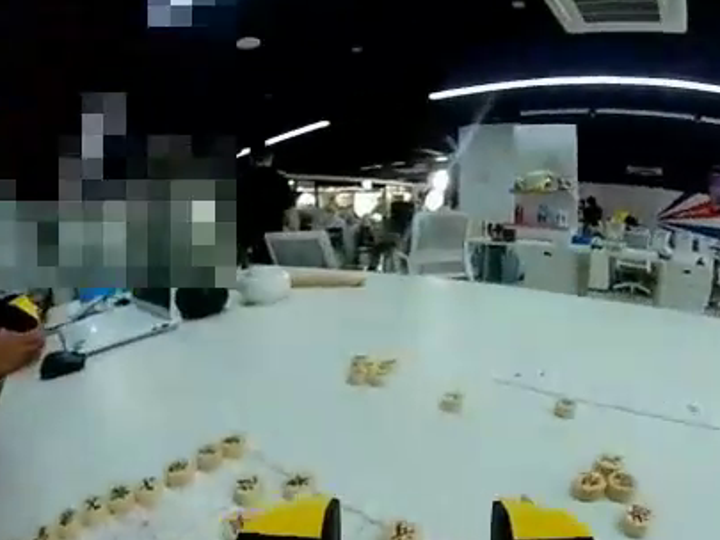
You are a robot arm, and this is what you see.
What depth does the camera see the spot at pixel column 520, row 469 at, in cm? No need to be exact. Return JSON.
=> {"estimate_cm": 25}
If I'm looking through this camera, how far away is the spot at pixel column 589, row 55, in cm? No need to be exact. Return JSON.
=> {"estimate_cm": 272}
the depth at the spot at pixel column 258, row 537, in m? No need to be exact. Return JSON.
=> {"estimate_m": 0.07}
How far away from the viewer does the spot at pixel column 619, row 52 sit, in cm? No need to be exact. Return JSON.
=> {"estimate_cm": 245}
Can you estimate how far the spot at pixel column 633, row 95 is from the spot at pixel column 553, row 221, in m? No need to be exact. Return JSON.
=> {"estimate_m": 2.23}
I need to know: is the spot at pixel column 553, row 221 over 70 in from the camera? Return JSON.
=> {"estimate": true}
